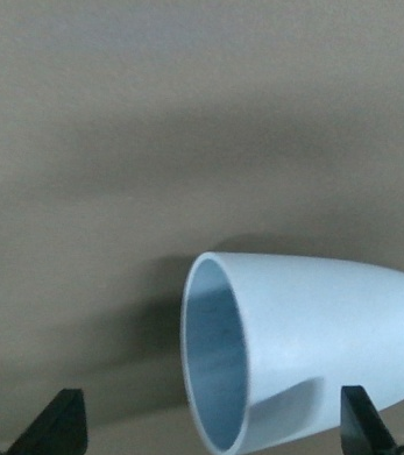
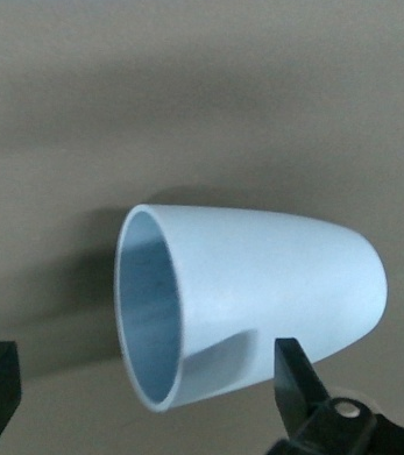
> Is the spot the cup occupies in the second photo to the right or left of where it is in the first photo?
Left.
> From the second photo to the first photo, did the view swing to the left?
Yes.
